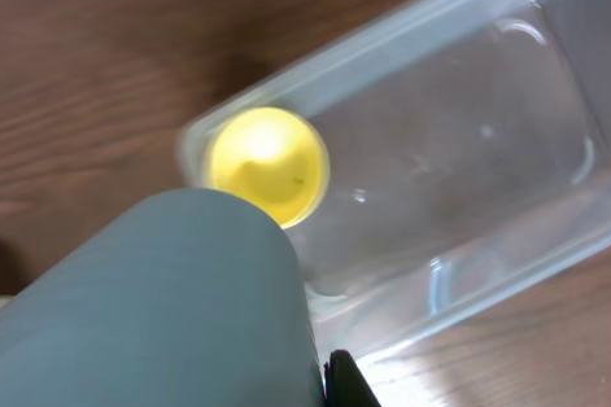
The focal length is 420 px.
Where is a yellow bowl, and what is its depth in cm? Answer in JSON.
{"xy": [267, 165], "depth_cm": 27.6}
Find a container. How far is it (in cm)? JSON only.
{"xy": [509, 109], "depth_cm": 35.2}
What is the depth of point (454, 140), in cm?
35.4
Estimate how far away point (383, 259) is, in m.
0.36
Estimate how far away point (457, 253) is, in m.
0.36
